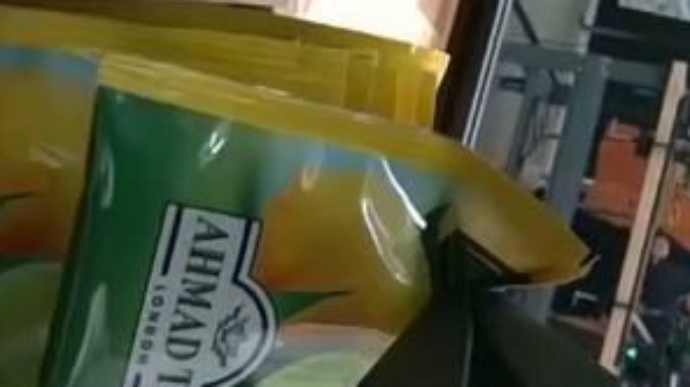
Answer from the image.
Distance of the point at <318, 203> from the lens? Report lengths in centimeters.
10.1
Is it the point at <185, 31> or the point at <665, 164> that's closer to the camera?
point at <185, 31>
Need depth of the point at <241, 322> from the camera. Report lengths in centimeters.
10.0
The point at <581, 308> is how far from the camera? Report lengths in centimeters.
269.6
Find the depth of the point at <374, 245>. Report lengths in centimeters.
10.3
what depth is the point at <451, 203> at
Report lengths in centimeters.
10.5
